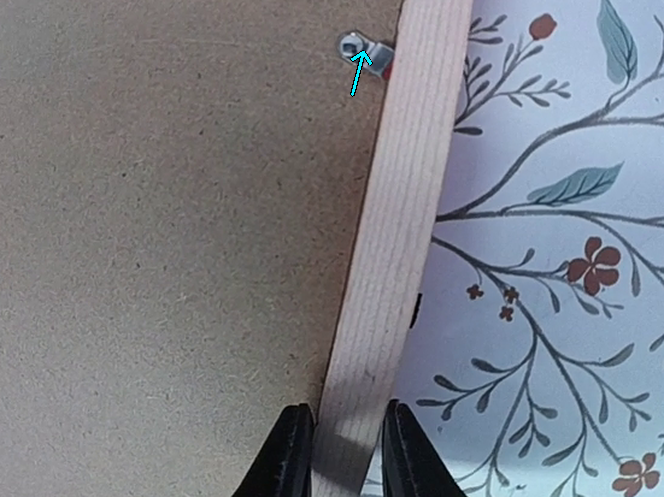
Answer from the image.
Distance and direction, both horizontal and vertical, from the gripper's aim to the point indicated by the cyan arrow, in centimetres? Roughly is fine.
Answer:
right 0 centimetres / up 8 centimetres
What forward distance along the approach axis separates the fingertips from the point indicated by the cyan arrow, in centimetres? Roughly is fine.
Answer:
~5 centimetres
